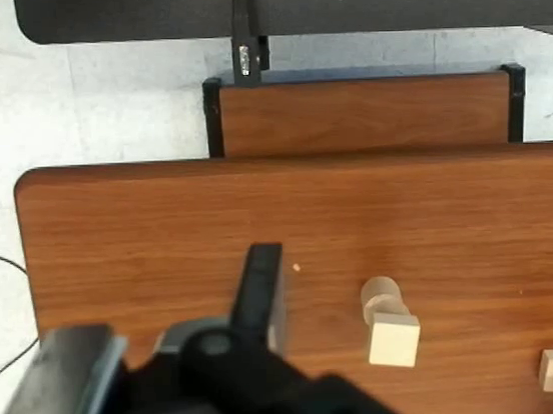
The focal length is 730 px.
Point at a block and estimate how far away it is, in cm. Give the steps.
Location: (396, 328)
Edges: (391, 365), (397, 314)
Apparent size = √((397 − 391)² + (365 − 314)²) = 51 px
Actual size ≈ 3.3 cm
Distance = focal length × actual size / apparent size = 730 × 3.3 / 51 = 47.2 cm
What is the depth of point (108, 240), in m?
0.52
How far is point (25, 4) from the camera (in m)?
0.50
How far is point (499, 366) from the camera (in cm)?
57.1
